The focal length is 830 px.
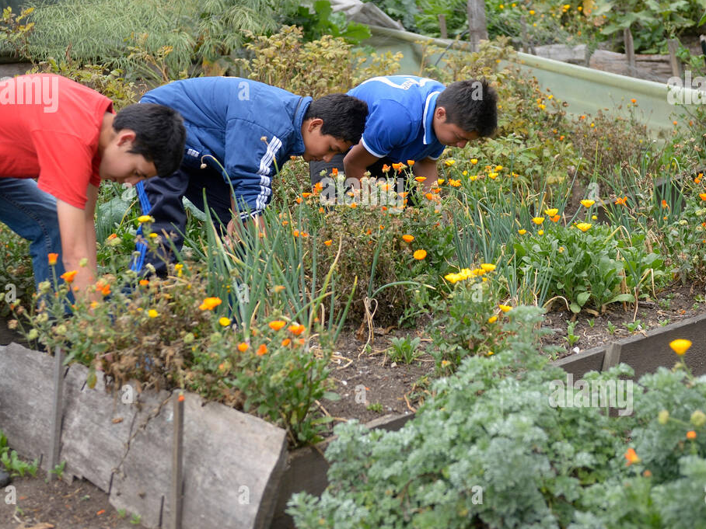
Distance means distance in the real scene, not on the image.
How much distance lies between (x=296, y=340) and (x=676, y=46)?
21.3 ft

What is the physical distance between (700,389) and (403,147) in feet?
7.50

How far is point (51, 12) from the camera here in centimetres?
625

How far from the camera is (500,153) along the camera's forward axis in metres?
5.15

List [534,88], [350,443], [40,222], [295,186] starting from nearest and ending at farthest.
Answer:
1. [350,443]
2. [40,222]
3. [295,186]
4. [534,88]

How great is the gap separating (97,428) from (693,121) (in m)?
4.83

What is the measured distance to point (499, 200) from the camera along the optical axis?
13.2 feet

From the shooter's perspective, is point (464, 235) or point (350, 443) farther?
point (464, 235)

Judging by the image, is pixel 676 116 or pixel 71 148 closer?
pixel 71 148

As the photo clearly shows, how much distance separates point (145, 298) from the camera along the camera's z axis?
8.24ft

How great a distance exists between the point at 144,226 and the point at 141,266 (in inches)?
24.5

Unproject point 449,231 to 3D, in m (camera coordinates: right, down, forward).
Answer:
(0.40, -0.14, 3.47)

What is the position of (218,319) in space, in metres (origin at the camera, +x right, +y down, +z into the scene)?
(-0.42, 0.17, 2.63)

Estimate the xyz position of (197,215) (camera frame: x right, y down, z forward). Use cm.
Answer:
(-71, -23, 382)

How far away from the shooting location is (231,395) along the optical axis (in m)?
2.36

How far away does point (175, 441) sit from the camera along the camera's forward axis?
2295 mm

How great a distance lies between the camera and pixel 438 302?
10.6 ft

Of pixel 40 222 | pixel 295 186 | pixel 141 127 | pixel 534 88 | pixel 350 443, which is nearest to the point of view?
pixel 350 443

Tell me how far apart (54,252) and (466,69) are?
354 cm

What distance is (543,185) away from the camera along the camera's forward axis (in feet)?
15.7

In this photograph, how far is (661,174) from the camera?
16.7 feet

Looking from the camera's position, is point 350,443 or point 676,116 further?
point 676,116

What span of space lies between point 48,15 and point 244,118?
3618 millimetres
